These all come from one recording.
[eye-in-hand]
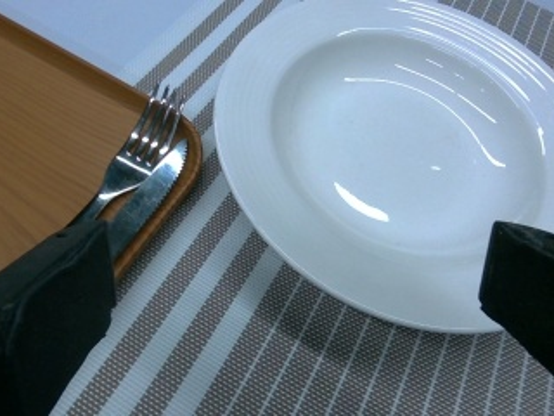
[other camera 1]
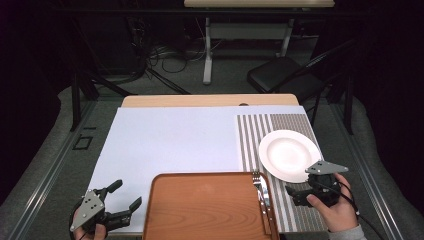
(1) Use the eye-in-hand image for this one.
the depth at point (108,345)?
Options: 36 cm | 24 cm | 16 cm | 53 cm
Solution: 16 cm
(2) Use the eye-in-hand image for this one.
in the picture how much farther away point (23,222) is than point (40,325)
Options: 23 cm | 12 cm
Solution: 12 cm
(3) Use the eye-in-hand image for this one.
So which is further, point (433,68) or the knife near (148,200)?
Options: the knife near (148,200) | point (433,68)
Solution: point (433,68)
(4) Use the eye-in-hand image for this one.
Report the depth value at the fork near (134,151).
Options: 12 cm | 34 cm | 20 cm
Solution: 20 cm
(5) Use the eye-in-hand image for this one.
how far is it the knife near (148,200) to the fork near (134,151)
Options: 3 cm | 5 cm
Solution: 3 cm
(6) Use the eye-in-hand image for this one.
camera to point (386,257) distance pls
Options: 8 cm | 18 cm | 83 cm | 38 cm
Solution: 18 cm
